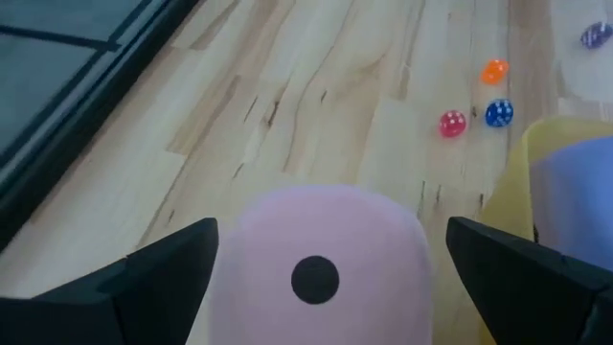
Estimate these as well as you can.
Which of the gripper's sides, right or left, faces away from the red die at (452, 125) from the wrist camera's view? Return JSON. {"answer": "left"}
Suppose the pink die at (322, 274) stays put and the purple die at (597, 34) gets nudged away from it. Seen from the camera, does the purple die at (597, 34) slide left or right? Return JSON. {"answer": "right"}
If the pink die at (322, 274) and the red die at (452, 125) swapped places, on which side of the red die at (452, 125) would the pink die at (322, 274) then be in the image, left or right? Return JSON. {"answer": "right"}
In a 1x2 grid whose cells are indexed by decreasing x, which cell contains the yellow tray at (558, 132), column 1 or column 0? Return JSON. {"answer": "column 0"}
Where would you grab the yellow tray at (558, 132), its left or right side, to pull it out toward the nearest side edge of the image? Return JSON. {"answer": "right"}
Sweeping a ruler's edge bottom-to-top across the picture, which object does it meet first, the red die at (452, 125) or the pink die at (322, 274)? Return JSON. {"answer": "the pink die"}
